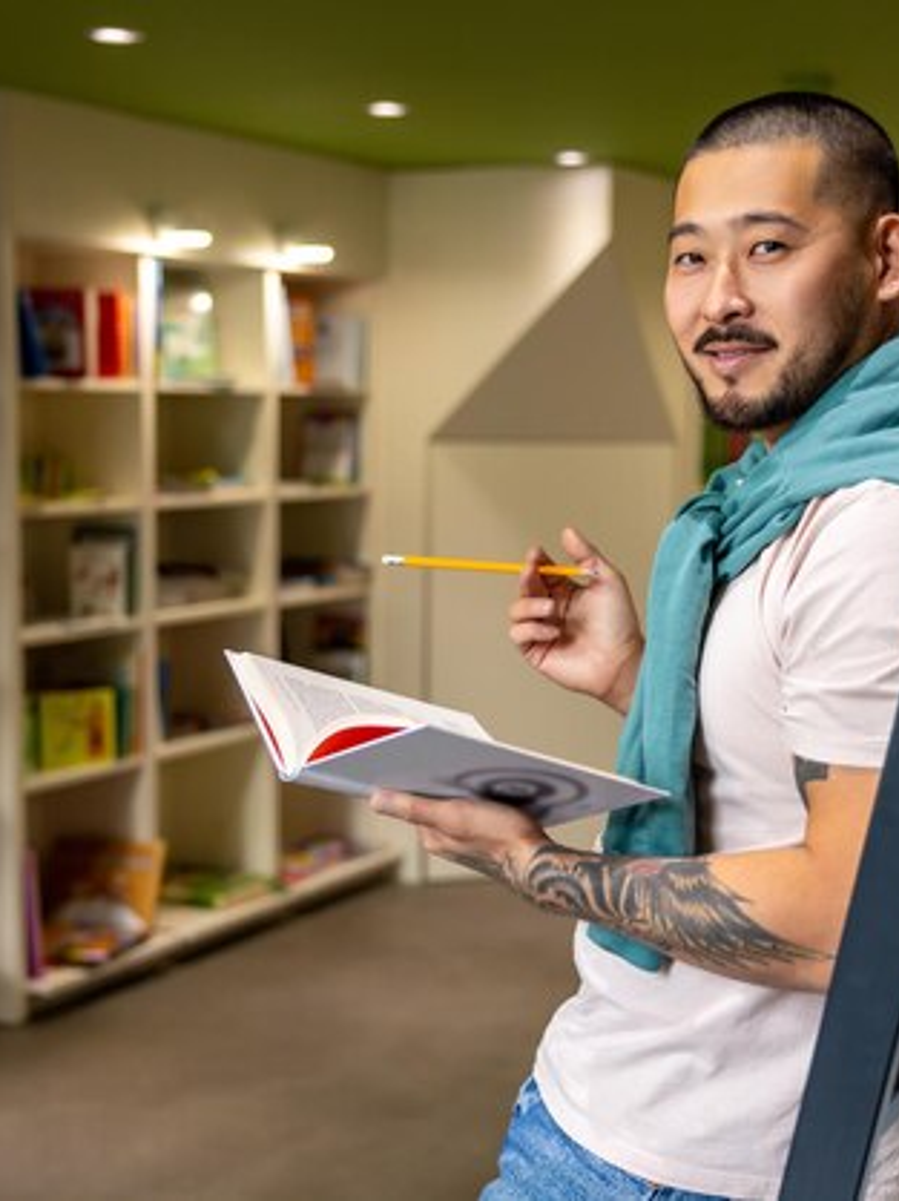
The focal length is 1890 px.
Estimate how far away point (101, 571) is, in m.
5.336
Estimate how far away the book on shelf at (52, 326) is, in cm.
509.8
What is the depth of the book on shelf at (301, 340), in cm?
615.6
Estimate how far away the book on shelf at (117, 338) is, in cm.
522.3
